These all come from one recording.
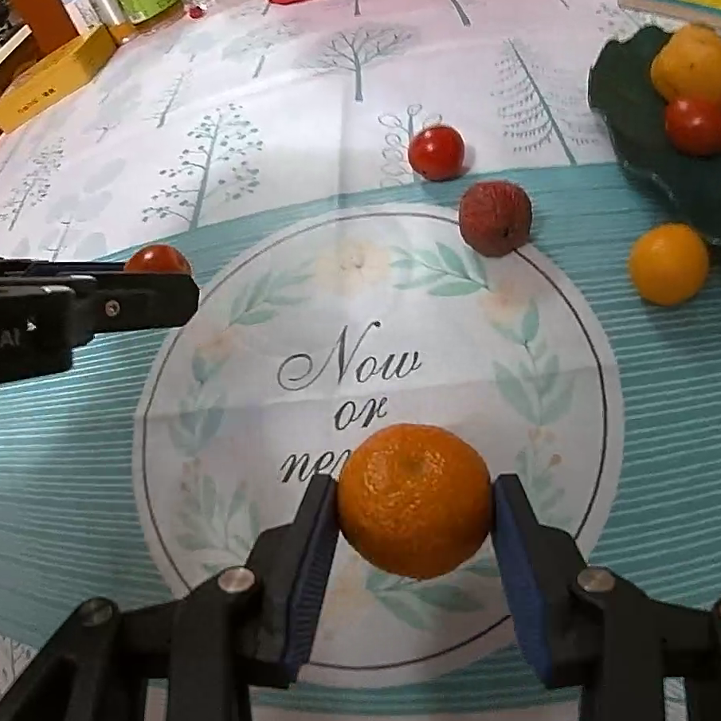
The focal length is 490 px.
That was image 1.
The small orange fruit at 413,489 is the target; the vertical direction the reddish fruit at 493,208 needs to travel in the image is down.
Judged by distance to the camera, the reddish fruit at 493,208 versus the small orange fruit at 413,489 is farther.
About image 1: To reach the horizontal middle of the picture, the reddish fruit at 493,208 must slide left.
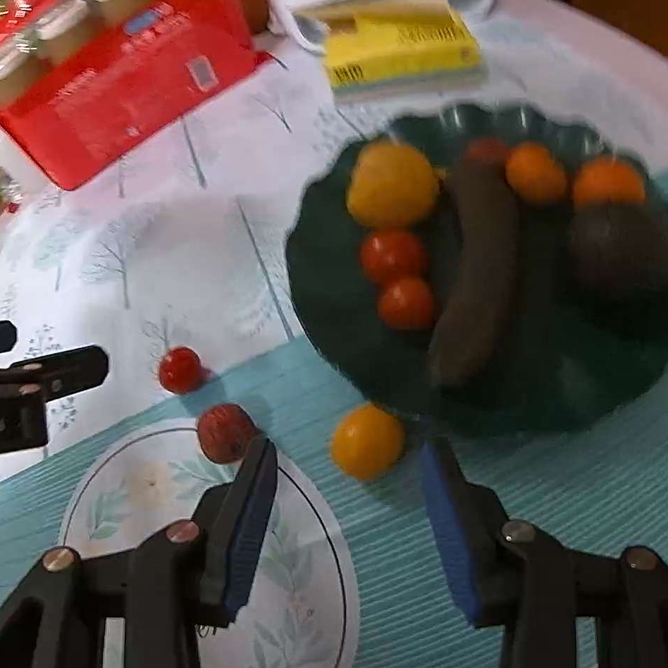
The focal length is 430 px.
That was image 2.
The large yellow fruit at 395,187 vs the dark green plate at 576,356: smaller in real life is the large yellow fruit.
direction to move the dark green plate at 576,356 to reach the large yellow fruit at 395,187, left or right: left
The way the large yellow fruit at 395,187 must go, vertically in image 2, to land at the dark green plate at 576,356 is down.
